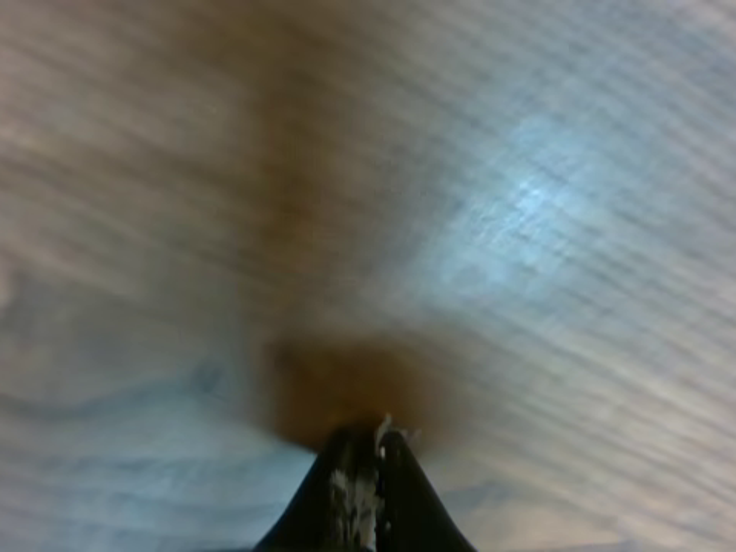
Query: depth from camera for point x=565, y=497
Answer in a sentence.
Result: I'd estimate 4.2 inches.
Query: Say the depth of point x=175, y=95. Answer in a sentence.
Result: It's about 3.5 inches away.
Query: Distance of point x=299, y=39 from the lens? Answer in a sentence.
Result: That's 3.4 inches.
